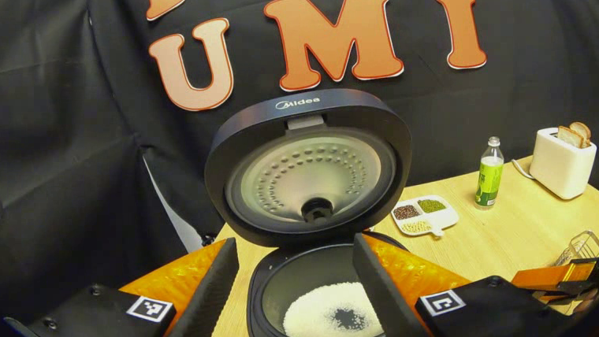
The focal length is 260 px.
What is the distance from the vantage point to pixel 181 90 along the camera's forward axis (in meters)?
0.738

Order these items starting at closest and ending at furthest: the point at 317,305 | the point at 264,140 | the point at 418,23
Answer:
the point at 264,140, the point at 317,305, the point at 418,23

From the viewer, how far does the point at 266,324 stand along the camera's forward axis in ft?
0.778

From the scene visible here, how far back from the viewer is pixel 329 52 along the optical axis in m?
0.607

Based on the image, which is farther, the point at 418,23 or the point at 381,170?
the point at 418,23

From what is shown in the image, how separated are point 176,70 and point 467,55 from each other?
94.2 centimetres

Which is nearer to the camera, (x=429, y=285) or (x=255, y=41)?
(x=429, y=285)

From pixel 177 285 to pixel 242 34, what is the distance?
0.729 m

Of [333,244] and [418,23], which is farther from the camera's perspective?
[418,23]

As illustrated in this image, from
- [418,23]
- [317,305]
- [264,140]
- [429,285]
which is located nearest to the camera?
[429,285]

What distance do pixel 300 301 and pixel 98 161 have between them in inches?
29.86

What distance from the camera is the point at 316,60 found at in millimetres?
627

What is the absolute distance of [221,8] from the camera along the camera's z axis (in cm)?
58.0

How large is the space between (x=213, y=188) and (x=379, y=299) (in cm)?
20.5

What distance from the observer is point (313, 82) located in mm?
661

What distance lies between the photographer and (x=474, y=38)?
530 millimetres

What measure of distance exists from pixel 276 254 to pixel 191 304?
0.316 m

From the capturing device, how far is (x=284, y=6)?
554 mm

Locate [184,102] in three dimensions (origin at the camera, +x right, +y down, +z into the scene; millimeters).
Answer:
(-393, -245, 762)

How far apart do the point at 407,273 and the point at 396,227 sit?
1.754 feet

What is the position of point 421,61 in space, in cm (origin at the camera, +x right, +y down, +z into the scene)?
(35.5, -33.2, 59.5)

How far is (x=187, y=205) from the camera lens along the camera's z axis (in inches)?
40.25

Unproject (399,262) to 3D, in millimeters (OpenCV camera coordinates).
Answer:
(50, 56, 113)
